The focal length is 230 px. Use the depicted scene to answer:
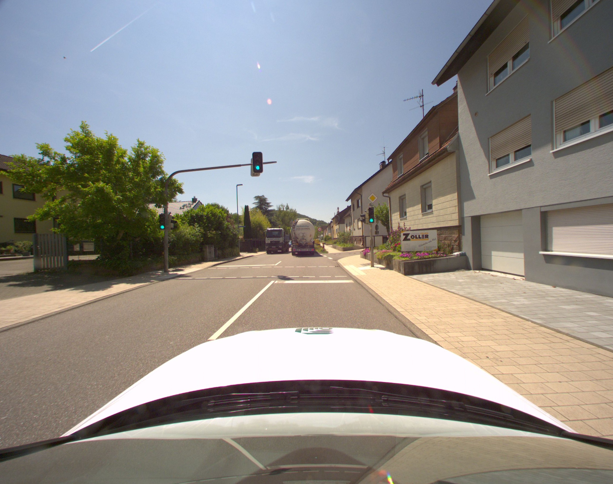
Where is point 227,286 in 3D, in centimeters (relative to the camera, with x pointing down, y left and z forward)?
(160, 296, 813)

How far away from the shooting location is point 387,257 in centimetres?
1133

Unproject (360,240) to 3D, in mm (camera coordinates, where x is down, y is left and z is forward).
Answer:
(36, -6661, 31061)

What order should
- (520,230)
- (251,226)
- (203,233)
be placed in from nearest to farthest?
(520,230) → (203,233) → (251,226)

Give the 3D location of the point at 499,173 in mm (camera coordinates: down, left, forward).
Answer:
(-2196, -6216, 7546)

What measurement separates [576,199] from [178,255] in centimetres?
1808

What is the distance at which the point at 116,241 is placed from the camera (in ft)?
38.0

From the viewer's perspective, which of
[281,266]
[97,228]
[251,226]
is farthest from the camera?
[251,226]

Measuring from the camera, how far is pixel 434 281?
7.57 meters

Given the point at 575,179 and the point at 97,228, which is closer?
the point at 575,179

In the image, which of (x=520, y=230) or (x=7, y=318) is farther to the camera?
(x=520, y=230)

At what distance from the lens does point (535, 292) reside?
5468 millimetres

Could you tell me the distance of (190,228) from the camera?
712 inches

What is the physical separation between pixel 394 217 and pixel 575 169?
38.6 feet

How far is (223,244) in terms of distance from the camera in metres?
21.0

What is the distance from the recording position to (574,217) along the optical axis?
5570 millimetres

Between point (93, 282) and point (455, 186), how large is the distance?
15.5 meters

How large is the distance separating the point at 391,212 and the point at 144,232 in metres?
16.4

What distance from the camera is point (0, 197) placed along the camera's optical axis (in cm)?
1803

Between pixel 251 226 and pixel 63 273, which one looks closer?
pixel 63 273

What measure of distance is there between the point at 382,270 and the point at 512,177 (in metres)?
5.71

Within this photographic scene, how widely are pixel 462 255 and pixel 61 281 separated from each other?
15.9 meters

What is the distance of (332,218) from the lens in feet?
224
